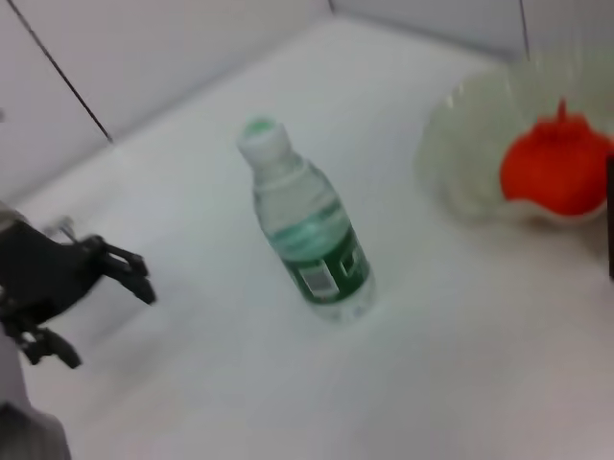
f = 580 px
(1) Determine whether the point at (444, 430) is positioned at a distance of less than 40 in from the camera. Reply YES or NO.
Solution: YES
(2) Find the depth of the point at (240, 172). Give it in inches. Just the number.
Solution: 26.9
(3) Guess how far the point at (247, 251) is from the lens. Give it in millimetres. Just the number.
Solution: 571
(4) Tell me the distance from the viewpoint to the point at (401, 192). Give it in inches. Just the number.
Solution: 21.8
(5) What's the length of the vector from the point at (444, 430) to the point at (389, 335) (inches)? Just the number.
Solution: 3.4
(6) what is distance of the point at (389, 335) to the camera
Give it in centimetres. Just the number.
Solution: 43.6
